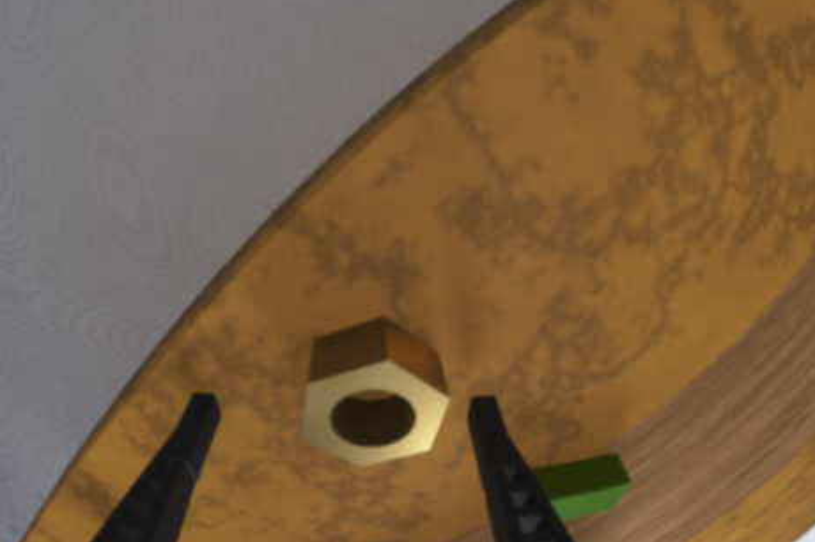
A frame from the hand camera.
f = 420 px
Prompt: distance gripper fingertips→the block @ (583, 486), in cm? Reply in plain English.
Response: The separation between the fingertips and the block @ (583, 486) measures 11.1 centimeters.

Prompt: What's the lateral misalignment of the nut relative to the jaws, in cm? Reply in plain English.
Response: Taken left-right from the claw, the nut is located 1.0 centimeters right.

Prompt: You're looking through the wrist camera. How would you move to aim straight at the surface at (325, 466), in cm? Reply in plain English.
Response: Centering the claw on the surface at (325, 466) means moving it 0.8 centimeters left and 4.0 centimeters down.

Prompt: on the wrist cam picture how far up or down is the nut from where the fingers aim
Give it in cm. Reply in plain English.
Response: According to the wrist camera, the nut sits relative to the claw's center line at 3.0 centimeters up.

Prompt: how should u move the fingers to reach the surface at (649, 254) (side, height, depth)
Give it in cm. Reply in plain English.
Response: Relative to the gripper's fingertips, the surface at (649, 254) is positioned 9.6 centimeters right, 5.4 centimeters up and 0.7 centimeters forward.

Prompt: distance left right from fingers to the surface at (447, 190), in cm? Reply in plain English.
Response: The off-center distance of the surface at (447, 190) from the gripper centerline is 2.8 centimeters right.

